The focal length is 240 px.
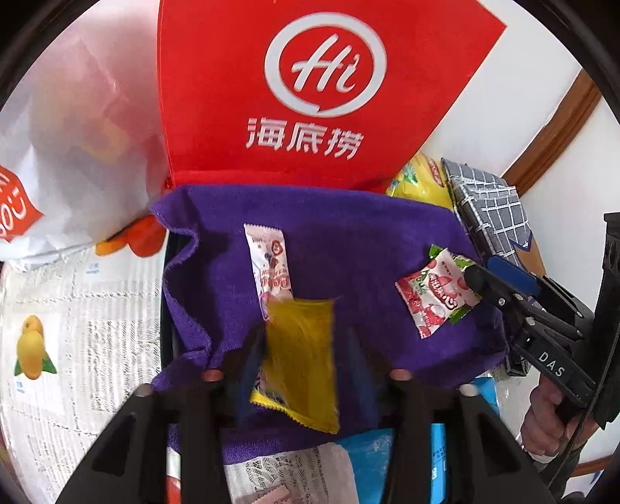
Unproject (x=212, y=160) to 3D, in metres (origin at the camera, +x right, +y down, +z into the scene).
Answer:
(-0.077, -0.090, 0.172)

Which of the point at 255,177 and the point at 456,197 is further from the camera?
the point at 456,197

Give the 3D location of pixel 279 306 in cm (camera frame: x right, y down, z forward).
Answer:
(-1.5, 2.1, 13.3)

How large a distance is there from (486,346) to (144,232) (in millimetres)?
389

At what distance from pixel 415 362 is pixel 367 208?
6.48 inches

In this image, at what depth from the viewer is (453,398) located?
6.2 centimetres

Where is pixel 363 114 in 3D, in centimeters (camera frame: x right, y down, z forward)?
(4.5, -12.1, 15.3)

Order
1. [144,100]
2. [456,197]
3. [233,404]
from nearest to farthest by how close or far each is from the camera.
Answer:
[233,404]
[144,100]
[456,197]

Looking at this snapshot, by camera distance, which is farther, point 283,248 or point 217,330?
point 283,248

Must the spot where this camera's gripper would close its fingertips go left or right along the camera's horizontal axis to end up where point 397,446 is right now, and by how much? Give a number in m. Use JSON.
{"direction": "right", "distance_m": 0.023}

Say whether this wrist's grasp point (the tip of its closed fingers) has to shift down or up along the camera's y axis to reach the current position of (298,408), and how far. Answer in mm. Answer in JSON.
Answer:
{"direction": "down", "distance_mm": 39}

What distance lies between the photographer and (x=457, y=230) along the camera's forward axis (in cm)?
26.6

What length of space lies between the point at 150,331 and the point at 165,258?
0.061m

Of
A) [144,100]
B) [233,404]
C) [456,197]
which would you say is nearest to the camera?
[233,404]

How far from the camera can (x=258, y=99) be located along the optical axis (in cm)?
13.2

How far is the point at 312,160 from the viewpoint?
7.53 inches

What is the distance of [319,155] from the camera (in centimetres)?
18.8

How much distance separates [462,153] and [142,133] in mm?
496

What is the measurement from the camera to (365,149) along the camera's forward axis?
186mm

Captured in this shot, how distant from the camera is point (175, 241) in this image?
159mm

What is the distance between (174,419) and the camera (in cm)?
6.2

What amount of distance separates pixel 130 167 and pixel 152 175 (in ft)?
0.105

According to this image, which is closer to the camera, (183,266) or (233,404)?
(233,404)

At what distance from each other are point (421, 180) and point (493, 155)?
294mm

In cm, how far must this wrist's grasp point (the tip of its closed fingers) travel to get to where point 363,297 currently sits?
9.9

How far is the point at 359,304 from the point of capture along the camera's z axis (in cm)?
21.0

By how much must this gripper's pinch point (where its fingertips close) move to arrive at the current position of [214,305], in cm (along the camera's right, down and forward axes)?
(-7.1, -0.6, 4.5)
